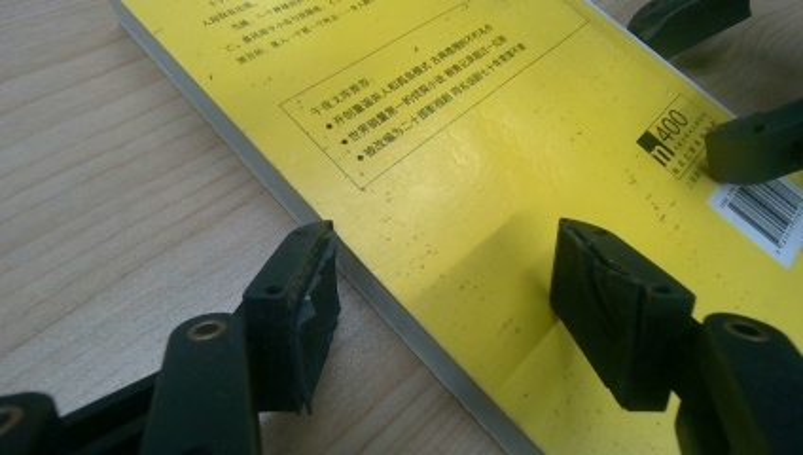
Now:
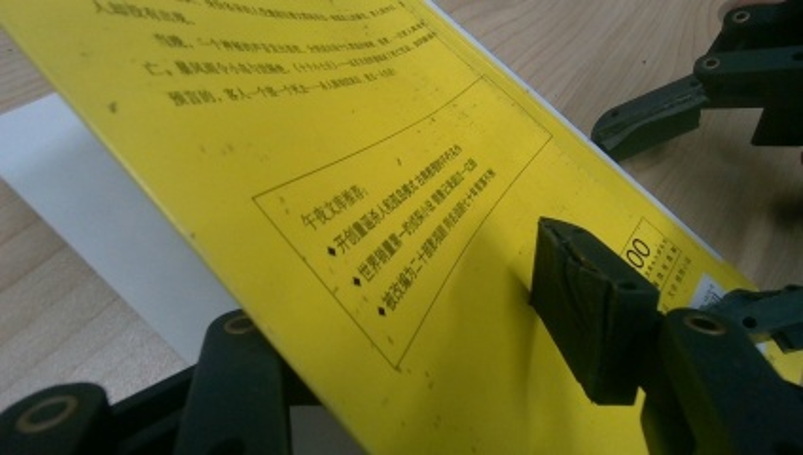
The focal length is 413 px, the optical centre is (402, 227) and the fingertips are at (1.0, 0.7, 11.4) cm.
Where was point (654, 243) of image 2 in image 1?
[692, 115]
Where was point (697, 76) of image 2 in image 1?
out of view
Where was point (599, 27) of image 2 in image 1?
out of view
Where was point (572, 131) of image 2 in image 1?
[608, 19]
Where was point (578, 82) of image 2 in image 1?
out of view
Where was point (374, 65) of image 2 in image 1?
out of view
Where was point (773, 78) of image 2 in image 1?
out of view
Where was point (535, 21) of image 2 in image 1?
out of view
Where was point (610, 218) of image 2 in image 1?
[646, 90]
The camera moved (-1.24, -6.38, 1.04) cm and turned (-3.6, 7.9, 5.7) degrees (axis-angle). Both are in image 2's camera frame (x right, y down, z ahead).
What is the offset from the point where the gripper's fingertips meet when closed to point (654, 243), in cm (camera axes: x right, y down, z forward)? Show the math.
In image 1: (692, 115)
Lens distortion: small
Without the rotation = (692, 115) rotated by (3.6, -7.9, -5.7) degrees = (606, 73)
Parallax in y = 73 - 243 = -170 px
Pixels from centre = 73 - 227 = -154 px
Depth = (focal length * move down - pixels from centre * move ahead) / parallax = (413 * (-6.38) - (-154) * 1.04) / (-170) = (-2634.94 - (-160.16)) / (-170) = -2474.78 / (-170) = 14.6 cm
Right of the camera = (x - centre x) * depth / focal length = (654 - 402) * 14.6 / 413 = 8.9 cm
Down from the camera = (y - centre y) * depth / focal length = (243 - 227) * 14.6 / 413 = 0.6 cm
Offset = (right, down, depth) - fingertips = (8.9, 0.6, 14.6) - (1.0, 0.7, 11.4) = (7.9, -0.1, 3.2) cm
If I closed now, would that point be between the fingertips? no
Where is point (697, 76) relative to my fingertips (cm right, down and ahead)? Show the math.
In image 1: out of view, so can't triangulate
Estimated depth ≈ 15.0 cm
Right of the camera ≈ 10.9 cm
Down from the camera ≈ -5.6 cm
Offset = (right, down, depth) - fingertips = (10.9, -5.6, 15.0) - (1.0, 0.7, 11.4) = (9.9, -6.3, 3.6) cm
If I closed now, would that point be between the fingertips? no
